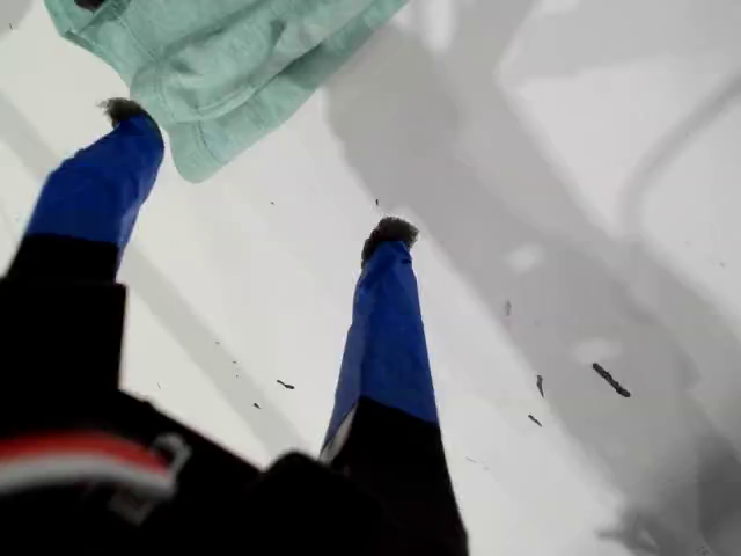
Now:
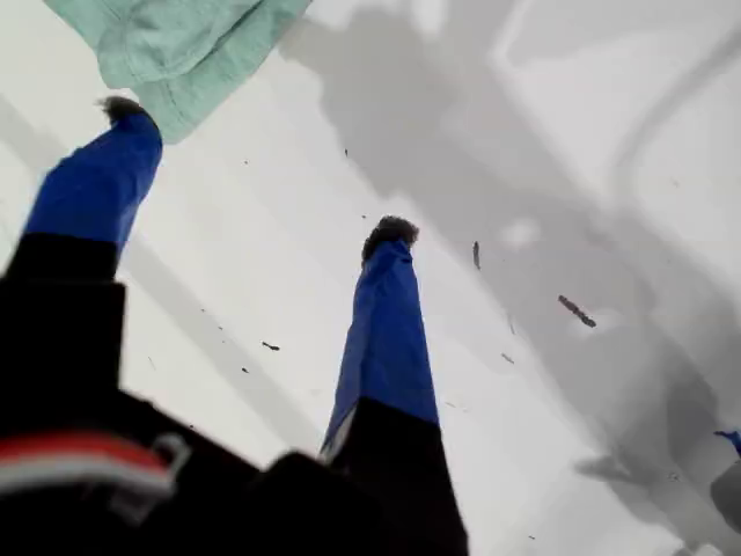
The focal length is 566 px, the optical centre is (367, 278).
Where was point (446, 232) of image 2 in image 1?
[478, 291]
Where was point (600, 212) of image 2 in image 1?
[642, 286]
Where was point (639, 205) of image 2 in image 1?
[684, 282]
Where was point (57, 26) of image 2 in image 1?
[86, 55]
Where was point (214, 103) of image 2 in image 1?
[244, 145]
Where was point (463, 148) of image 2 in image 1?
[502, 211]
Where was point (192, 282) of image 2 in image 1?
[209, 315]
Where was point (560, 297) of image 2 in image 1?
[595, 364]
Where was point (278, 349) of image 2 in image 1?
[293, 387]
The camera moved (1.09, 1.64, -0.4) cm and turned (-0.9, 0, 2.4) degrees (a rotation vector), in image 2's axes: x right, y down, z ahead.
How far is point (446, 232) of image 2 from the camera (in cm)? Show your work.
Match in image 1: (478, 291)
Lens distortion: small
With the camera's turn undone = (478, 291) rotated by (0.9, 0, -2.4) degrees = (478, 277)
Disparity in y = 277 - 232 = 45 px
Pixels from centre = 277 - 278 = -1 px
Depth = (focal length × move down - pixels from centre × move ahead) / disparity = (566 × 1.64 - (-1) × (-0.4)) / 45 = (928.24 - 0.4) / 45 = 927.84 / 45 = 20.6 cm
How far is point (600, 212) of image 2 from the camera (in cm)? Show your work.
Match in image 1: (642, 286)
Lens distortion: small
With the camera's turn undone = (642, 286) rotated by (0.9, 0, -2.4) degrees = (642, 266)
Disparity in y = 266 - 212 = 54 px
Pixels from centre = 266 - 278 = -12 px
Depth = (focal length × move down - pixels from centre × move ahead) / disparity = (566 × 1.64 - (-12) × (-0.4)) / 54 = (928.24 - 4.8) / 54 = 923.44 / 54 = 17.1 cm
